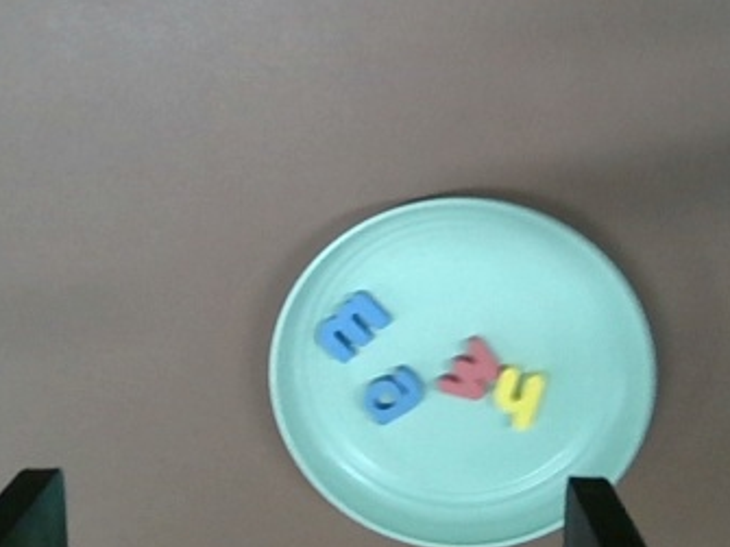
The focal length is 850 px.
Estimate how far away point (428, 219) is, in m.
0.439
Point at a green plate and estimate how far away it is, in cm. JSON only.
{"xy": [443, 473], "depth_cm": 47.9}
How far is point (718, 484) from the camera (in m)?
0.470
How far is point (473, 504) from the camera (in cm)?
47.7
